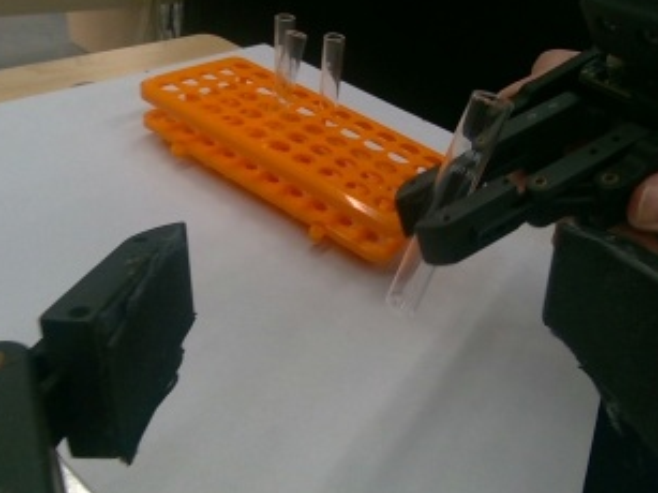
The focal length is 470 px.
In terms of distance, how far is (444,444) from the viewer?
24.4 cm

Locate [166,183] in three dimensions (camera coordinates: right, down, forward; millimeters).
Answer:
(-125, -49, 354)

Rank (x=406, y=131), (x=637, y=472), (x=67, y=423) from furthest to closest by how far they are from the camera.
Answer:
(x=406, y=131) > (x=637, y=472) > (x=67, y=423)

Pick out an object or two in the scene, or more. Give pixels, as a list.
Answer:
- clear glass test tube [446, 200]

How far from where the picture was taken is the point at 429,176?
20.4cm

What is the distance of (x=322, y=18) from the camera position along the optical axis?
49.27 inches

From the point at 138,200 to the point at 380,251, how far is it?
17.7 centimetres

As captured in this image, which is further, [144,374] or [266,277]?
[266,277]

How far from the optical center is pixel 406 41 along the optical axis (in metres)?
1.13

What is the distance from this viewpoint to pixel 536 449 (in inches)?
10.04

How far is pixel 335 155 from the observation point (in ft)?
1.13

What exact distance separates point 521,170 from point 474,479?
0.15 m

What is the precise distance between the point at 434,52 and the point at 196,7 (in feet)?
2.57

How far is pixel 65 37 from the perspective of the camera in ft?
6.67

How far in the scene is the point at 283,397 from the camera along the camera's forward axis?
24.3 cm

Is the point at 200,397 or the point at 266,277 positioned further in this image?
the point at 266,277

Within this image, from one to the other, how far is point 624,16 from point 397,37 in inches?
42.37

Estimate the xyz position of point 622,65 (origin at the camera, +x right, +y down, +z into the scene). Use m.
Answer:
(0.117, -0.072, 0.186)
